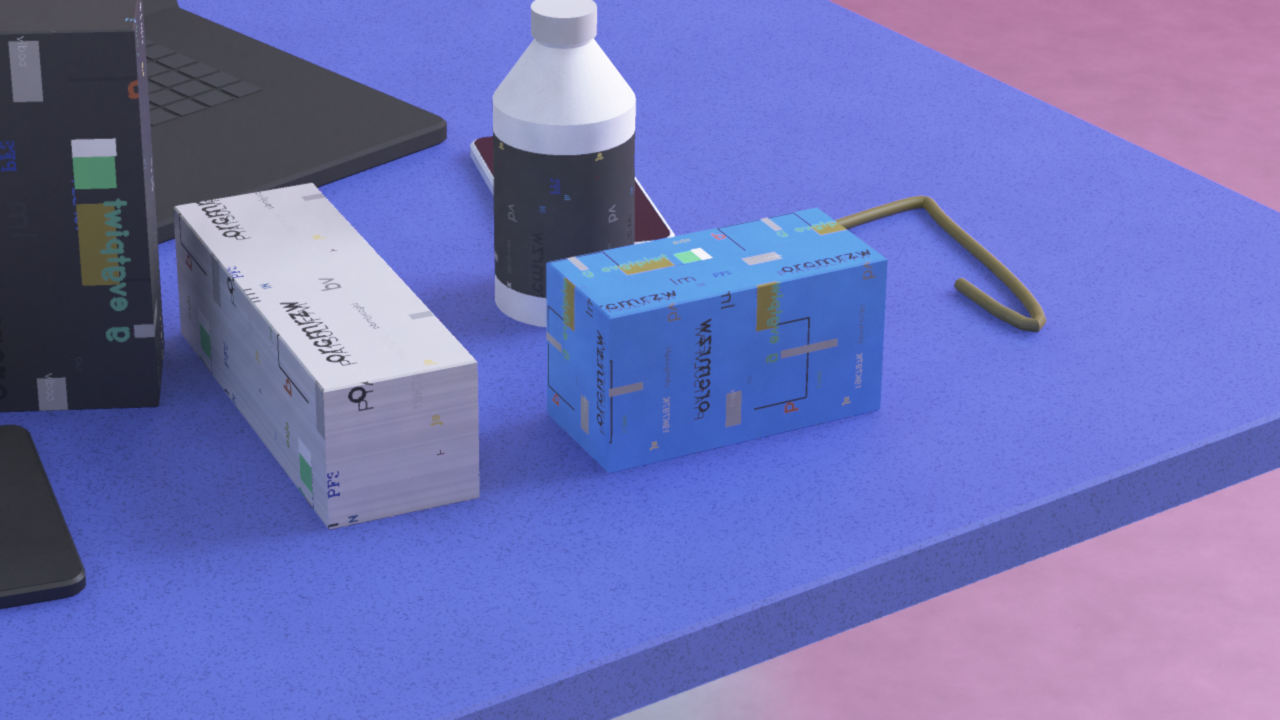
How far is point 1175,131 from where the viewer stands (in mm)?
3623

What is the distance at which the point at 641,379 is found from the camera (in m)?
1.352

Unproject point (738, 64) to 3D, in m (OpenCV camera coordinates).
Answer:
(0.055, -0.166, 1.793)

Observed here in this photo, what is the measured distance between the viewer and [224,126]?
1.674 metres

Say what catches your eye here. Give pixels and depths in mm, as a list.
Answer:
- box (328,355): 1318 mm

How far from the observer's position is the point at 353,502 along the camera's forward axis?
131.8 centimetres

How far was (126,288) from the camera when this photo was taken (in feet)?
4.554

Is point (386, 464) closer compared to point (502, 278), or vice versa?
point (386, 464)

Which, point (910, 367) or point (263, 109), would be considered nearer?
point (910, 367)

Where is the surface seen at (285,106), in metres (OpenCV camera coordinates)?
(-0.189, -0.135, 1.700)

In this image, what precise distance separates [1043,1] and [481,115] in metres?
2.371

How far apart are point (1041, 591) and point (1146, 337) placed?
124.5 cm

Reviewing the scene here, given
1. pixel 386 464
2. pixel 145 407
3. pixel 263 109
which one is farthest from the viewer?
pixel 263 109

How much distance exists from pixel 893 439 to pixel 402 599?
0.812 feet

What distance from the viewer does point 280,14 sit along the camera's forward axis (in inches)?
73.12

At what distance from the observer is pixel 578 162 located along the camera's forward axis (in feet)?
4.770

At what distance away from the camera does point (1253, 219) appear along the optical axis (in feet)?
5.281

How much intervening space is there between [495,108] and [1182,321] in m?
0.338
